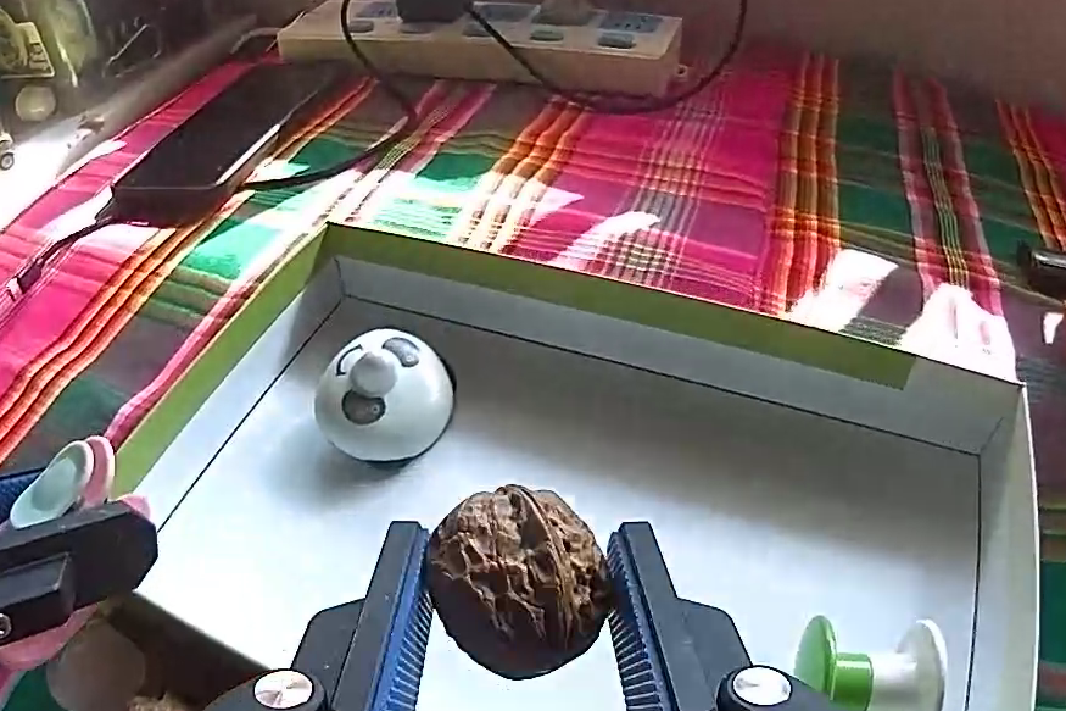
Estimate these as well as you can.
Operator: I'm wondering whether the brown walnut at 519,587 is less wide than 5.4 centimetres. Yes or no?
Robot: yes
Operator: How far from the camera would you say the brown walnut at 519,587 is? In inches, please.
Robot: Maybe 4.1 inches.
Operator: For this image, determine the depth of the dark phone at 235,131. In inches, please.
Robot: I'd estimate 14.7 inches.
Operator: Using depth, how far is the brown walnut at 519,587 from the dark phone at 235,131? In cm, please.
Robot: Best guess: 34.6 centimetres.
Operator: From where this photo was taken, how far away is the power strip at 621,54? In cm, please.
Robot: I'd say 38.2 centimetres.
